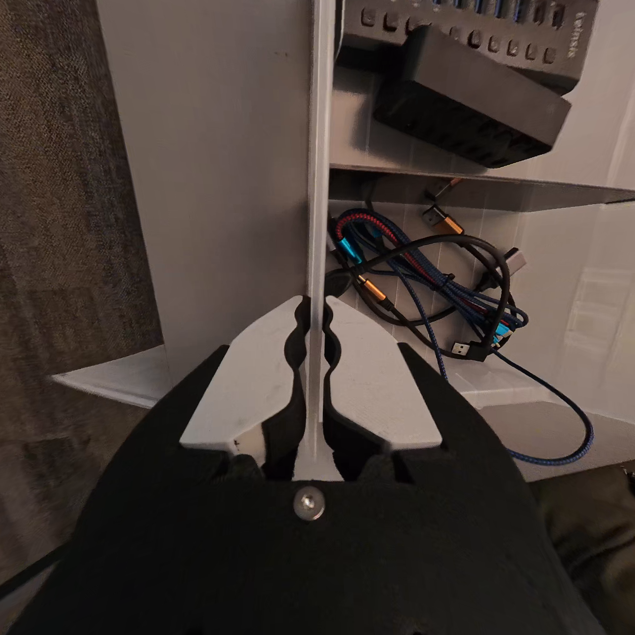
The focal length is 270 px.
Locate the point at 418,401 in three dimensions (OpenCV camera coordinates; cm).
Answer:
(2.8, 2.3, 7.4)

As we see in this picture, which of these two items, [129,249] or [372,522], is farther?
[129,249]

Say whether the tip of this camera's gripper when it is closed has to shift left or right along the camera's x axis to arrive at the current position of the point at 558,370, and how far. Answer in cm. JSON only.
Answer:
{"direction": "right", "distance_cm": 24.0}

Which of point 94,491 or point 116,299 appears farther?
point 116,299

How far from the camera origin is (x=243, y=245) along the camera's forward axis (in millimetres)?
191

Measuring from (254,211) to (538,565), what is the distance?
201mm

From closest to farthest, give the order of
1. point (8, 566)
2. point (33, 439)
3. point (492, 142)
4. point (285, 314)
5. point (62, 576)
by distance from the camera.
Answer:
1. point (62, 576)
2. point (285, 314)
3. point (492, 142)
4. point (33, 439)
5. point (8, 566)

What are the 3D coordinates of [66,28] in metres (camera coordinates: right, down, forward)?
(-0.619, -0.712, 0.657)

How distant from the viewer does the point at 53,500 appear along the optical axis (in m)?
0.97

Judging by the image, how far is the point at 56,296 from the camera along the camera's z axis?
0.80 meters

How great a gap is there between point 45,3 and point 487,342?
1187 mm

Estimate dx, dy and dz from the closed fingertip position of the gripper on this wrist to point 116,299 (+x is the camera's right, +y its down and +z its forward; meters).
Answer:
(-0.626, -0.048, 0.686)

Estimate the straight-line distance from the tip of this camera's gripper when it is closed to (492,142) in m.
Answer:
0.15

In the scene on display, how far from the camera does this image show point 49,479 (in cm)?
94.5

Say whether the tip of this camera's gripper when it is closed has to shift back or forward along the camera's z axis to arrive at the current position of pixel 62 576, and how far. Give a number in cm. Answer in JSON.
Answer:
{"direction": "back", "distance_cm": 9.9}

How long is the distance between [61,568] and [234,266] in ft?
0.55

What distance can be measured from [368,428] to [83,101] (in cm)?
106.7

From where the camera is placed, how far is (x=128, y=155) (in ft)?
0.54

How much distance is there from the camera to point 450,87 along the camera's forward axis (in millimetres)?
140

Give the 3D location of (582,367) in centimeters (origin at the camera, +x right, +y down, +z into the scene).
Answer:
(19.0, 3.6, 19.1)

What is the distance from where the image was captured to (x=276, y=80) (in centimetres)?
17.0

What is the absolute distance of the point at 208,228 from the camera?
0.18 m

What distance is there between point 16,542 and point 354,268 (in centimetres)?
163.5

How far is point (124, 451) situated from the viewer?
0.06m

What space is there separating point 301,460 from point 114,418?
100.0 cm

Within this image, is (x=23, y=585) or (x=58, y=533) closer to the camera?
(x=23, y=585)

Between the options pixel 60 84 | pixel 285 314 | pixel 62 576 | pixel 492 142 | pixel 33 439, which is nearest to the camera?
pixel 62 576
